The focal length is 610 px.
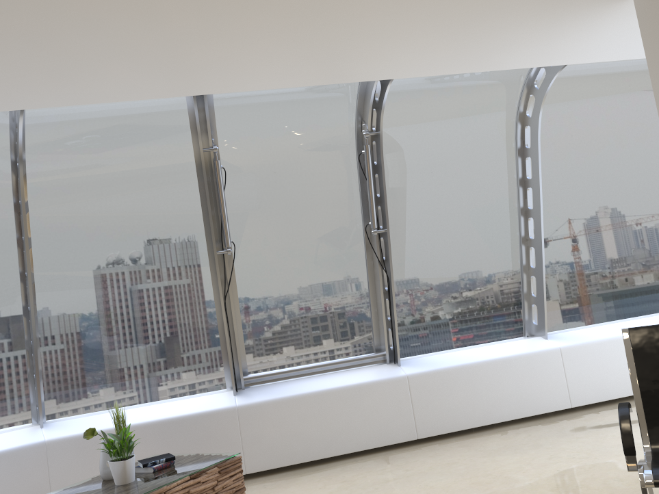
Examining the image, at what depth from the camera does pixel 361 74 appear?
14.0 feet

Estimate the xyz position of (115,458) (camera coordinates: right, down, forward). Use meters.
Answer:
(-1.36, 1.35, 3.88)

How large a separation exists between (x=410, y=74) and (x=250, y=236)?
6.82ft

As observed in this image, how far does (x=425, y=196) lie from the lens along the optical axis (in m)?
5.83

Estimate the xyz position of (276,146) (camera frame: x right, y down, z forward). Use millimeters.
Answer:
(-471, -903, 5445)

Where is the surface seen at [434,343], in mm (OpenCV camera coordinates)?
(1059, 973, 6078)

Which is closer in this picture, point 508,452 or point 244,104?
point 508,452

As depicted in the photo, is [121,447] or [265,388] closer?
[121,447]

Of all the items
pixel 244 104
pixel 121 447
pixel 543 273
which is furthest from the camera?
pixel 543 273

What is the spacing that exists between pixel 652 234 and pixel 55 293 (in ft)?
19.5

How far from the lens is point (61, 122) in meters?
4.88

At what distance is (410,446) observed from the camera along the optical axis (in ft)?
17.8

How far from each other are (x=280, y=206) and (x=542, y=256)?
101 inches

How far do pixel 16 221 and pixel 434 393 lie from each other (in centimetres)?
390

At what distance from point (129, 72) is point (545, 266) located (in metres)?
4.42

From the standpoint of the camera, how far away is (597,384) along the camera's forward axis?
578 centimetres

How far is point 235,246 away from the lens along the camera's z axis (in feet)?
18.1

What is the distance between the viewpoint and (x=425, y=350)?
6070mm

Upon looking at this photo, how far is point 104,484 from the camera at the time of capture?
3902mm

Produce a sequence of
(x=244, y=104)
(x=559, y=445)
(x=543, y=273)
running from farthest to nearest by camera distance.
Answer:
(x=543, y=273) > (x=244, y=104) > (x=559, y=445)

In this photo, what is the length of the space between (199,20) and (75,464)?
367 centimetres

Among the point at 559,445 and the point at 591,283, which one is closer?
the point at 559,445

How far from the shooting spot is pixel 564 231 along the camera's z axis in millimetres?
6193
